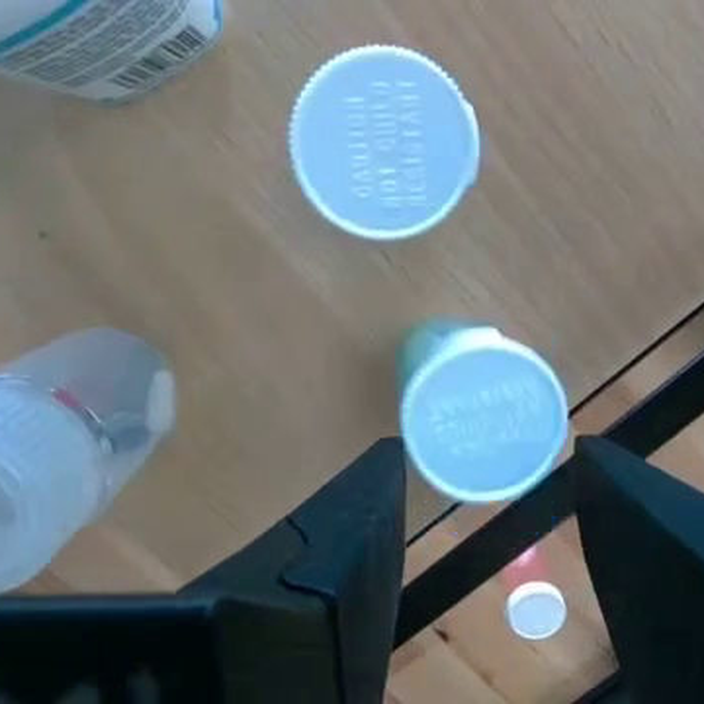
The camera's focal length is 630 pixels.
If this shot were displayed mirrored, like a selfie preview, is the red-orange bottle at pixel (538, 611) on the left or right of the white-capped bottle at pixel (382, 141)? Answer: left
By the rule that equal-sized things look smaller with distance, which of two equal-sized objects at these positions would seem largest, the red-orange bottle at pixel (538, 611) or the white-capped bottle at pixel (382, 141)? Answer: the white-capped bottle
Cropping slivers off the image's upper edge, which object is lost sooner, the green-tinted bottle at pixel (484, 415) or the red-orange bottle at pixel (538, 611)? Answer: the green-tinted bottle
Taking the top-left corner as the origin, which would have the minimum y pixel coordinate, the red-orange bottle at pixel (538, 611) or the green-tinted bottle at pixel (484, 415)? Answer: the green-tinted bottle
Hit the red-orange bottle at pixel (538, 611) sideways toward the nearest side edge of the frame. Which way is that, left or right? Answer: right
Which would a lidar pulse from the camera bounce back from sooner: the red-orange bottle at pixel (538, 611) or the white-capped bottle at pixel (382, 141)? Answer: the white-capped bottle
